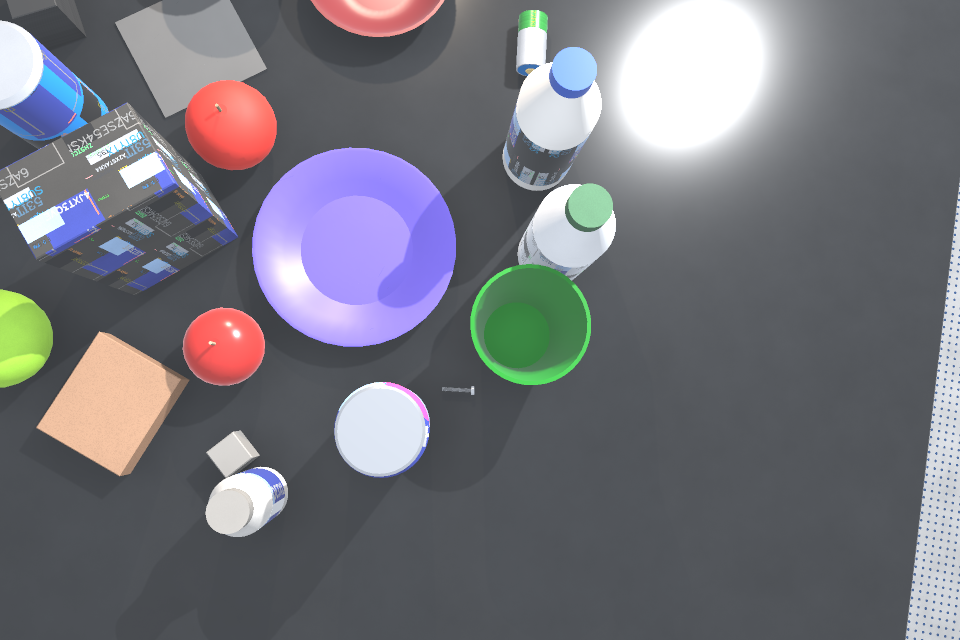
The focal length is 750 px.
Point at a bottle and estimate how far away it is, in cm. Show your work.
Pixel: (569, 229)
Edges: (535, 213), (606, 248)
Size in pixels = √((606 − 535)² + (248 − 213)²) = 79 px
Real size ≈ 5.7 cm
Depth = focal length × real size / size in pixels = 750 × 5.7 / 79 = 54.1 cm
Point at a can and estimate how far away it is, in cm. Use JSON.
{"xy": [40, 91], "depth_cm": 53.6}
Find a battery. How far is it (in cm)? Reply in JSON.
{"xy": [531, 41], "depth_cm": 65.3}
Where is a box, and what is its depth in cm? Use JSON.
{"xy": [114, 204], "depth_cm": 48.0}
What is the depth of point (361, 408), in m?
0.491
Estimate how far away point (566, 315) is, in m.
0.599
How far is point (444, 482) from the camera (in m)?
0.633
